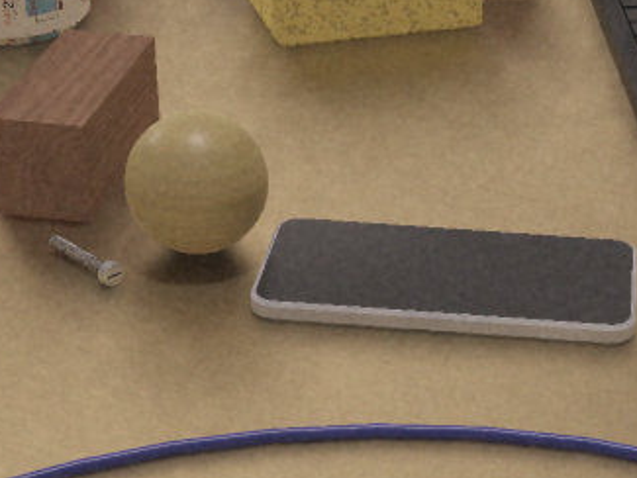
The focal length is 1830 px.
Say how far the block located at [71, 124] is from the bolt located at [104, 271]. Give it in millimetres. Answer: Approximately 69 millimetres
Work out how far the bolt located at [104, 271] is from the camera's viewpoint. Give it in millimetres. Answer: Approximately 718 millimetres
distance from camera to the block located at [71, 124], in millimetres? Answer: Approximately 750 millimetres
